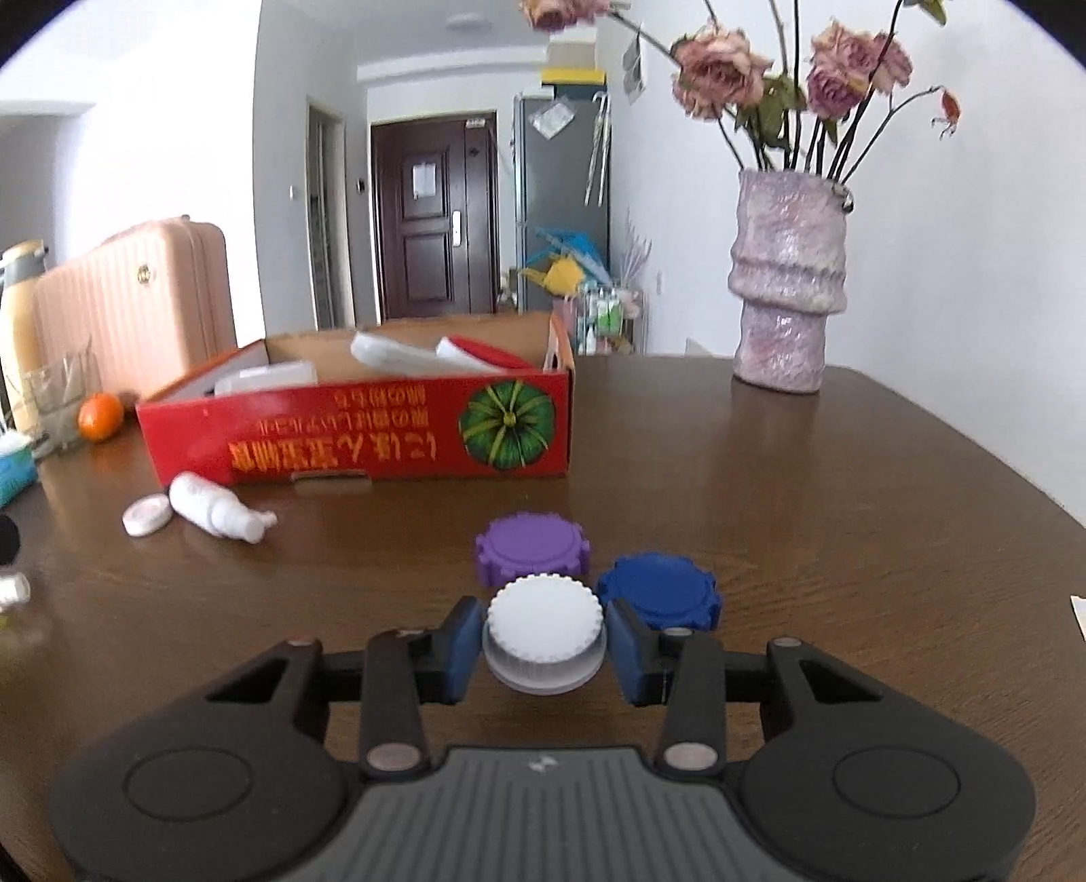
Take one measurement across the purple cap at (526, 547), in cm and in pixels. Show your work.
Physical size ≈ 5.2 cm
Opposite edges: (475, 556), (587, 538)
Apparent size = √((587 − 475)² + (556 − 538)²) = 113 px
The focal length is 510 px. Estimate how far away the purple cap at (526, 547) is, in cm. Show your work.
Depth = focal length × physical size / apparent size = 510 × 5.2 / 113 = 23.5 cm
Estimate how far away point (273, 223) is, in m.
2.372
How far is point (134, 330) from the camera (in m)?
0.434
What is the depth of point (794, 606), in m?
0.211
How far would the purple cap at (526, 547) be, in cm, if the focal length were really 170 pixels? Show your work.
Depth = focal length × physical size / apparent size = 170 × 5.2 / 113 = 7.8 cm
